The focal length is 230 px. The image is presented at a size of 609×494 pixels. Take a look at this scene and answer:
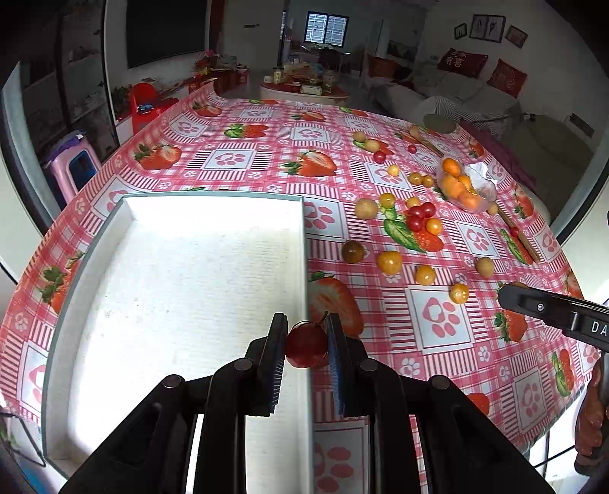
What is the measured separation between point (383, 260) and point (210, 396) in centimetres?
19.2

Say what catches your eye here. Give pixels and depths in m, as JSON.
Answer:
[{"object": "bench", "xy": [236, 160], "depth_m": 0.322}, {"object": "glossy red tomato", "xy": [306, 349], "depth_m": 0.110}, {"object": "tray", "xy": [300, 244], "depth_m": 0.192}]

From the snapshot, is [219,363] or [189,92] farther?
[189,92]

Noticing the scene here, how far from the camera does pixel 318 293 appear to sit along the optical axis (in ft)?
0.661

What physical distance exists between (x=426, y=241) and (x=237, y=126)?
412 mm

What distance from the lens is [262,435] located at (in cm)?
12.3

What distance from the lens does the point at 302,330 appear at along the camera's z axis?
0.371ft

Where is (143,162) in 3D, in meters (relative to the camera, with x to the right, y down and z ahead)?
(-0.253, -0.151, 0.277)

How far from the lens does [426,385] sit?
6.7 centimetres

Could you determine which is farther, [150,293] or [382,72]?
[382,72]

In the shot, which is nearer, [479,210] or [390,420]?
[390,420]

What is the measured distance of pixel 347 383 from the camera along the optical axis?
0.073m

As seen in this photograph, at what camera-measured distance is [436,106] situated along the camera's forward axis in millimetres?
1165

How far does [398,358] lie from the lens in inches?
6.80

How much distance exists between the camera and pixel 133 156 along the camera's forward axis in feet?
0.848

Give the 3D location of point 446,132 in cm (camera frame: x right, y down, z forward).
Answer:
(81.5, -74.7, 105.0)

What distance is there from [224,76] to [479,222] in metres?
3.540

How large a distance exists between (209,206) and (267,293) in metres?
0.114
